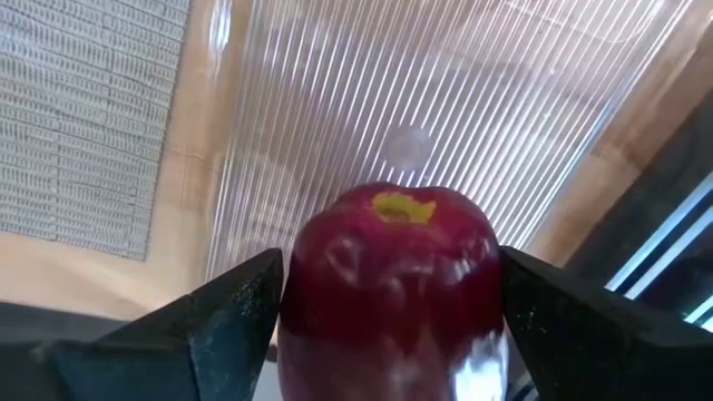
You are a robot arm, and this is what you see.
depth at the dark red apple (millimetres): 83
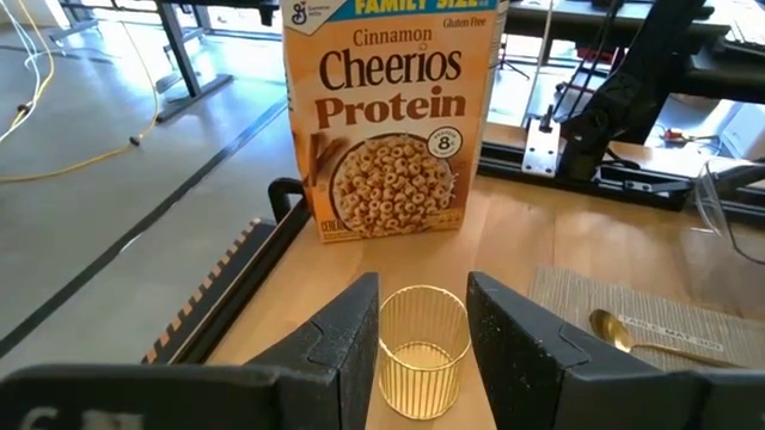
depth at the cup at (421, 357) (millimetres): 400
